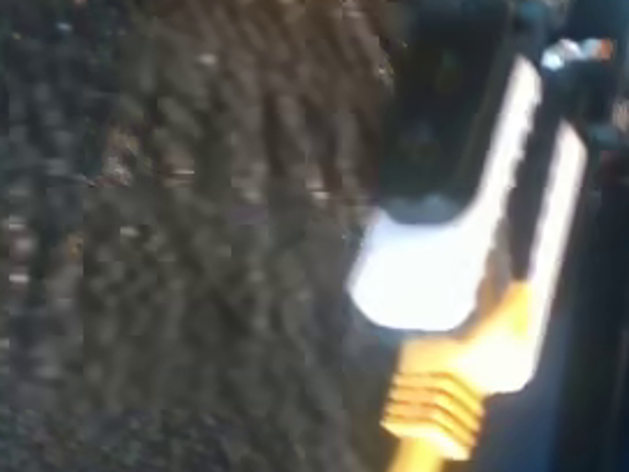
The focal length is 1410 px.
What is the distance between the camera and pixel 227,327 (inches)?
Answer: From where the picture was taken, pixel 227,327 is about 22.7 in away.
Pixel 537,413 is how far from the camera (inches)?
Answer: In camera coordinates, pixel 537,413 has a depth of 28.0 in.
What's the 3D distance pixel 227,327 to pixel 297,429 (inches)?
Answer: The real-world distance between pixel 227,327 and pixel 297,429 is approximately 2.1 in.
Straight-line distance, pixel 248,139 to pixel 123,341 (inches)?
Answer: Measured in 3D, the distance from pixel 248,139 to pixel 123,341 is 3.8 in.
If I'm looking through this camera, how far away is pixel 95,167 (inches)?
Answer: Pixel 95,167 has a depth from the camera of 21.7 in.
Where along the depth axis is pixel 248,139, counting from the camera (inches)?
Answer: From the viewpoint of this photo, pixel 248,139 is 23.0 in away.
